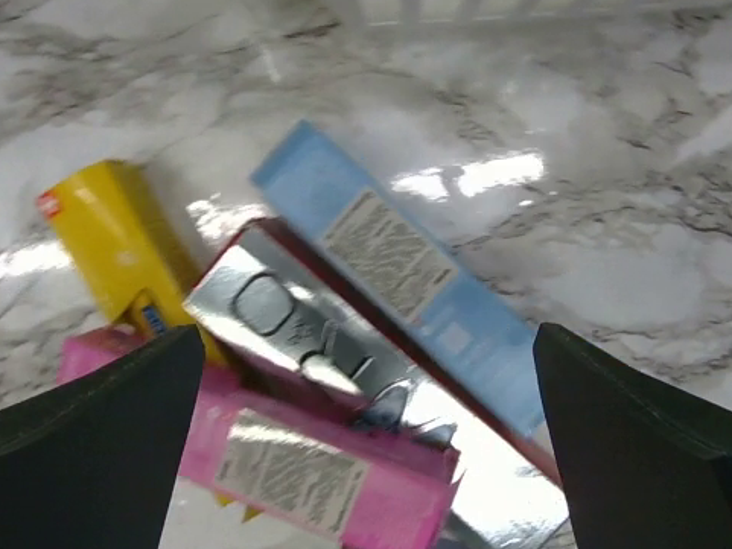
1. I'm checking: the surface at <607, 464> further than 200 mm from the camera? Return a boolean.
False
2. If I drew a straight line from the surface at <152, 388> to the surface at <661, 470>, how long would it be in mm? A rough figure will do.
93
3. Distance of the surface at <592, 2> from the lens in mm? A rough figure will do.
261
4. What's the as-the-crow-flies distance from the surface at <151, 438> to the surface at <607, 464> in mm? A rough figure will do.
86
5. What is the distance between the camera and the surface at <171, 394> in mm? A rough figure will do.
131
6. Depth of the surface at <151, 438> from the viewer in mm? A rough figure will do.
121
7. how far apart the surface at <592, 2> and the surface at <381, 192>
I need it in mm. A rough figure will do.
130
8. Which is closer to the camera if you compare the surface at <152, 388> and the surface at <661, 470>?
surface at <661, 470>
